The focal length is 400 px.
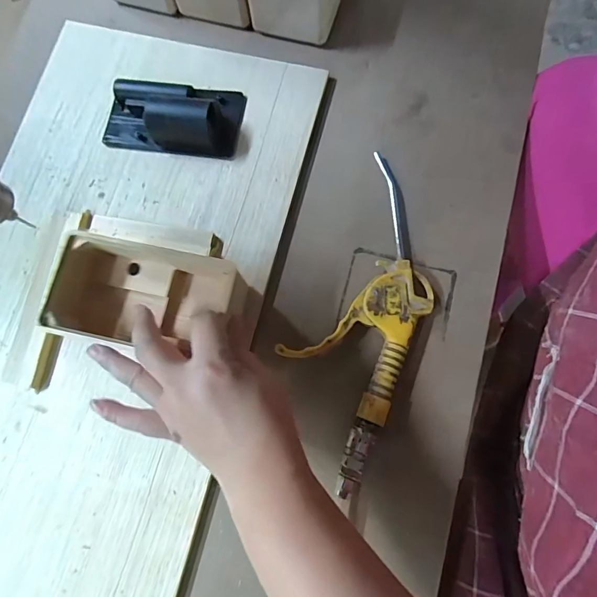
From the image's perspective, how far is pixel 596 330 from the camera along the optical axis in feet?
0.60

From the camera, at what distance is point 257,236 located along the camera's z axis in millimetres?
332

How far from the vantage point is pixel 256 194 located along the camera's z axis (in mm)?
338

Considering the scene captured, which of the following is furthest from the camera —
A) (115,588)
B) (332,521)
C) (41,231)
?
(41,231)

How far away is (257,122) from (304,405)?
246 mm

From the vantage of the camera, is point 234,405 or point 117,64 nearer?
point 234,405

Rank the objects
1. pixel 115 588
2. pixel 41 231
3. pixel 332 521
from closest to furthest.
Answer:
pixel 332 521 < pixel 115 588 < pixel 41 231

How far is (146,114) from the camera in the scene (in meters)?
0.33

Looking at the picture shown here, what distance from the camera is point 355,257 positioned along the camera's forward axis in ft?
1.09

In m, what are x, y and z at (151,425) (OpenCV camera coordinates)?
(-0.092, 0.080, 0.252)

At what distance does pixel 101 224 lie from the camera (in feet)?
1.09

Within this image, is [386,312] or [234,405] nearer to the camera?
[234,405]

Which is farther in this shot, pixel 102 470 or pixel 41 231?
pixel 41 231

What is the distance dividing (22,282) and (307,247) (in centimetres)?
24.1

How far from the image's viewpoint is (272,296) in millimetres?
330

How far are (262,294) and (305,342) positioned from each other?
5.2cm

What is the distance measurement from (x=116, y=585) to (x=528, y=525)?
0.28 m

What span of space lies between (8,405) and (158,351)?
0.17 m

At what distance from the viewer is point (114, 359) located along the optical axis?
260 mm

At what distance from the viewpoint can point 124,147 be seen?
0.35m

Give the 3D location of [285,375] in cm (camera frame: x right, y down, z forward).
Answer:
(-1.1, 6.1, 31.7)

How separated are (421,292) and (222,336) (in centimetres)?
16.3

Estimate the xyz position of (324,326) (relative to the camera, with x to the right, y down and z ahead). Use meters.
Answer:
(0.022, 0.023, 0.326)
